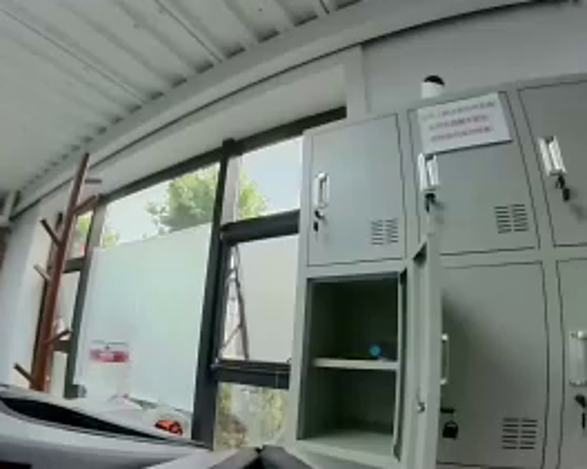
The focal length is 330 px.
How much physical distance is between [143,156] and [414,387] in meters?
2.627

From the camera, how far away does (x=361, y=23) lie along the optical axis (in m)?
1.616

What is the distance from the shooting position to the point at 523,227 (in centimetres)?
67.6

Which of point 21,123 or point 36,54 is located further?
point 21,123

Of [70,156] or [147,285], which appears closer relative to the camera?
[147,285]

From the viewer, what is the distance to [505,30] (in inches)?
53.65

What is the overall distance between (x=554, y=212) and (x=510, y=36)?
118.7cm

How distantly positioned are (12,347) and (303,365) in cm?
372.7

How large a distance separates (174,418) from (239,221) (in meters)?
1.257

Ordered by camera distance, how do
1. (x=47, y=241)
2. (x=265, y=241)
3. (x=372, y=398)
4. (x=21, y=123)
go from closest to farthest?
(x=372, y=398) < (x=265, y=241) < (x=21, y=123) < (x=47, y=241)

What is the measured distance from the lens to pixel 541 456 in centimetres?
49.4

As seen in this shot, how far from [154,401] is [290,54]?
7.729ft

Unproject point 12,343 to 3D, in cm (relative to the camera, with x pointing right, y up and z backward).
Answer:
(-304.7, -110.1, -277.7)

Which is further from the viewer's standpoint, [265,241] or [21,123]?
[21,123]

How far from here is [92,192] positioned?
3097mm

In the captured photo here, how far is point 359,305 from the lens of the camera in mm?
1190

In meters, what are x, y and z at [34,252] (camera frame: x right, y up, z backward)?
(-2.960, -0.122, -3.208)

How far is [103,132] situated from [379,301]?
2.719 m

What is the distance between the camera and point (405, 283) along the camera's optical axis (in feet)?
2.493

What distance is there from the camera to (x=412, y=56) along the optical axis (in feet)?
5.114

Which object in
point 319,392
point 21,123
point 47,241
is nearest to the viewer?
point 319,392

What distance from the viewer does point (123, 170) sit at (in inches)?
107.38

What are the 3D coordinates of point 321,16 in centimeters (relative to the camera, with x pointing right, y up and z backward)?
(17.2, 123.2, -177.2)
